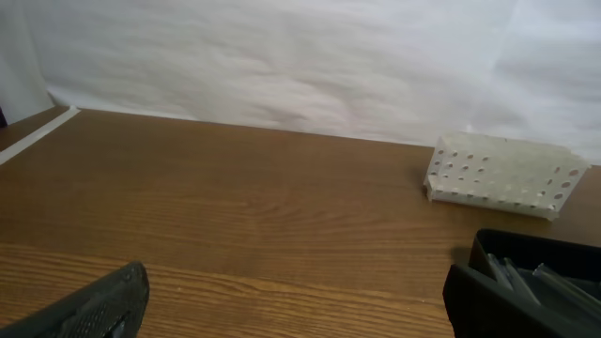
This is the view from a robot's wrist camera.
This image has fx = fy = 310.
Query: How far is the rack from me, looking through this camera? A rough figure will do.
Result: 438 mm
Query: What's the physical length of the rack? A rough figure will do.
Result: 197 mm
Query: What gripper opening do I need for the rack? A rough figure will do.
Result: 106 mm
